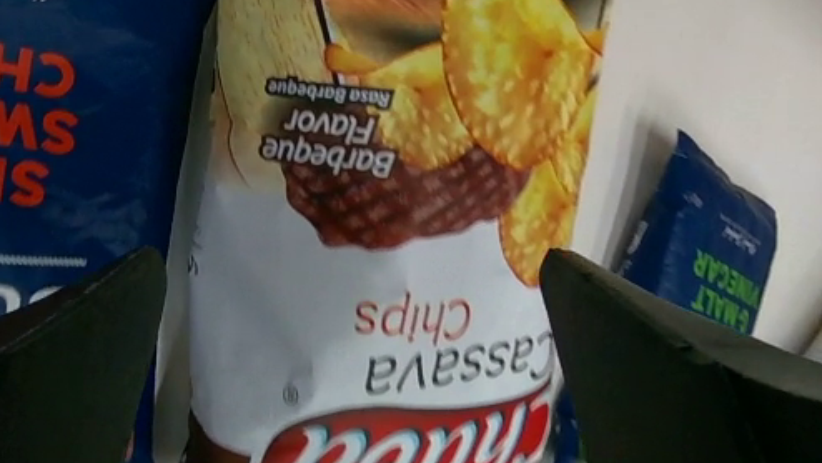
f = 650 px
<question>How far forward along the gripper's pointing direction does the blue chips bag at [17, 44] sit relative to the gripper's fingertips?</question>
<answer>About 2.7in, forward only.</answer>
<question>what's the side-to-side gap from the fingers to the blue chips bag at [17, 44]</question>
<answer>Estimate: 3.9in to the left.</answer>
